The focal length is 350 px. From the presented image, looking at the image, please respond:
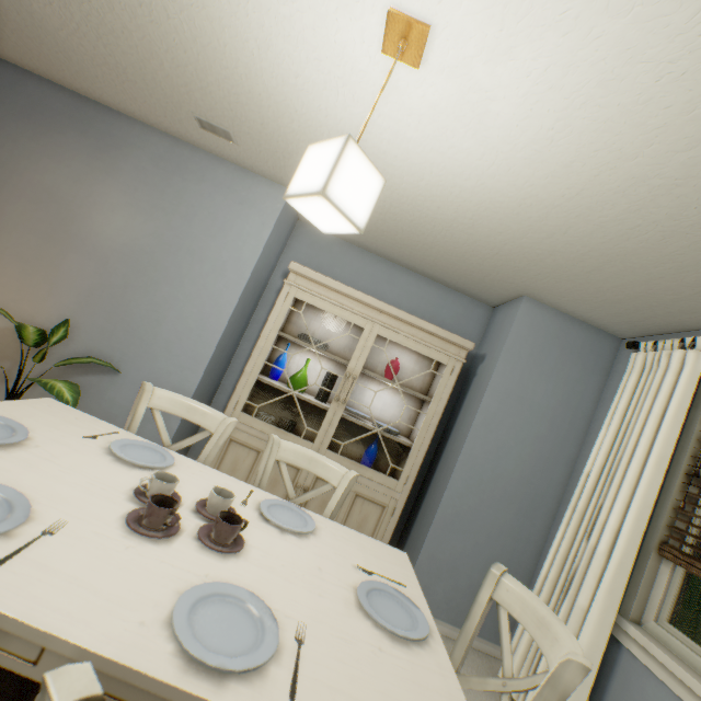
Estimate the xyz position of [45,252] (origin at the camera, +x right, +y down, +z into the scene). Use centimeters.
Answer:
(-220, -71, 253)

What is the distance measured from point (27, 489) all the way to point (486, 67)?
1851 mm

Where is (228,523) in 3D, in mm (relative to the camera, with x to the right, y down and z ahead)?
(-376, 532, 1080)

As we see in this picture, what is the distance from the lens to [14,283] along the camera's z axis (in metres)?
2.50

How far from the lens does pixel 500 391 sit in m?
2.62

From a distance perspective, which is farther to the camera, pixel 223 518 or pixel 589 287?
pixel 589 287

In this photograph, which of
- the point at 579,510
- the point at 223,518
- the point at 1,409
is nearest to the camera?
the point at 223,518

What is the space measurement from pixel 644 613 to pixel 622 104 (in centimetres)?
235

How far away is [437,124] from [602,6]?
2.13ft

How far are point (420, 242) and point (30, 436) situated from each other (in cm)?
238

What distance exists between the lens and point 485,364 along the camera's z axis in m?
2.82

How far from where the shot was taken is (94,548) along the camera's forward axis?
81 cm

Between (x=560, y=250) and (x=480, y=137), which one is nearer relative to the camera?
(x=480, y=137)

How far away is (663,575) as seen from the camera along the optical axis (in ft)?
5.95

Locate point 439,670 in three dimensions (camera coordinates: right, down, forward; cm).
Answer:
(23, 83, 91)

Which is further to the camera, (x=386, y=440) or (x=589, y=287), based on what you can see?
(x=386, y=440)

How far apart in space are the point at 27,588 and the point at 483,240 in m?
2.38

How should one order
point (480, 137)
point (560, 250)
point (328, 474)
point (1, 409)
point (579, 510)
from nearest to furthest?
point (1, 409) < point (480, 137) < point (328, 474) < point (560, 250) < point (579, 510)

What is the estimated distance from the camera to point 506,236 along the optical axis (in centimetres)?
204

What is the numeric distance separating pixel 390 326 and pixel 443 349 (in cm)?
43

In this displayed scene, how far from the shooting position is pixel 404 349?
3.02 meters

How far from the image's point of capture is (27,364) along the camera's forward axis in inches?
97.3

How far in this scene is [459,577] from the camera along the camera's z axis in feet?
8.25
